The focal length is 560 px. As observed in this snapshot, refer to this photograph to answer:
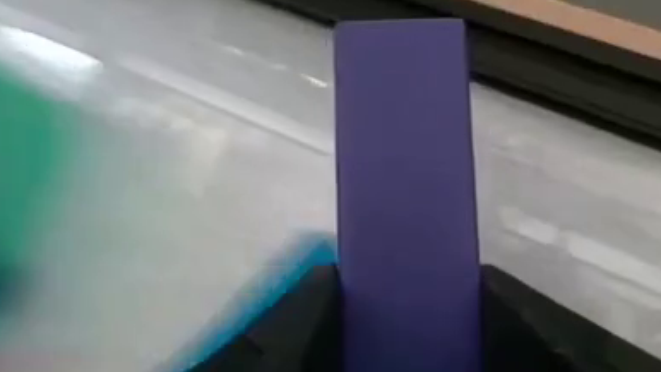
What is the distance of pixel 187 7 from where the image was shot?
0.793 ft

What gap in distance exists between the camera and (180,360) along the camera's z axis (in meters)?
0.21

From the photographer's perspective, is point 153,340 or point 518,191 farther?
point 153,340

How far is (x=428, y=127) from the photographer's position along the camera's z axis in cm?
10.1

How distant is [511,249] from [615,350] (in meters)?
0.12

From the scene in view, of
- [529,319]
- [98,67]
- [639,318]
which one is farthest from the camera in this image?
[98,67]

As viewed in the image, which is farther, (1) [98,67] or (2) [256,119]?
(1) [98,67]

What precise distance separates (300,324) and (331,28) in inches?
6.35

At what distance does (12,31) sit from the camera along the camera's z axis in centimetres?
27.5

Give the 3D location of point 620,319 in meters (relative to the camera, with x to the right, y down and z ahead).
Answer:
(0.089, 0.041, 0.166)

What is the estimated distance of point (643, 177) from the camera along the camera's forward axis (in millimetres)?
170

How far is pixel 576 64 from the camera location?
17.7cm

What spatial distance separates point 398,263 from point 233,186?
133 mm

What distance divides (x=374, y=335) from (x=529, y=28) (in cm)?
12.6

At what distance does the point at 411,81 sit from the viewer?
0.10m

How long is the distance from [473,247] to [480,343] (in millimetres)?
16

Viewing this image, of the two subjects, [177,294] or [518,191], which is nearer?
[518,191]

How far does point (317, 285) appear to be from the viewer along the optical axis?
0.09 m

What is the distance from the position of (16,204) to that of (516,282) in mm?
236

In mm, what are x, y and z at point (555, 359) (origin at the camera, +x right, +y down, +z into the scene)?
(28, 21, 67)

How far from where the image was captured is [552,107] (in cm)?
18.3

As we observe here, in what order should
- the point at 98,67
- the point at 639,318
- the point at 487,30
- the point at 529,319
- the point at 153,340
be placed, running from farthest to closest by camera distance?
the point at 98,67, the point at 153,340, the point at 487,30, the point at 639,318, the point at 529,319

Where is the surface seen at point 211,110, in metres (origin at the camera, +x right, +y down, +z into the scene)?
(-0.048, -0.031, 0.229)
